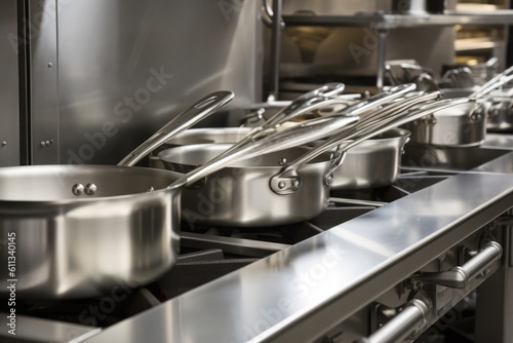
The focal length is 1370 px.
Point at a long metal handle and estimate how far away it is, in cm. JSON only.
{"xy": [272, 144], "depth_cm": 166.9}
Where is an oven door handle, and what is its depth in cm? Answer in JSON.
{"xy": [464, 270], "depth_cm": 177.6}
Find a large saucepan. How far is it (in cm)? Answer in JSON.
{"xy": [267, 182], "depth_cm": 171.6}
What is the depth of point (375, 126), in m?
1.87
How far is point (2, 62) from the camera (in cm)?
174.3
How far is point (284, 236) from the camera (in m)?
1.78
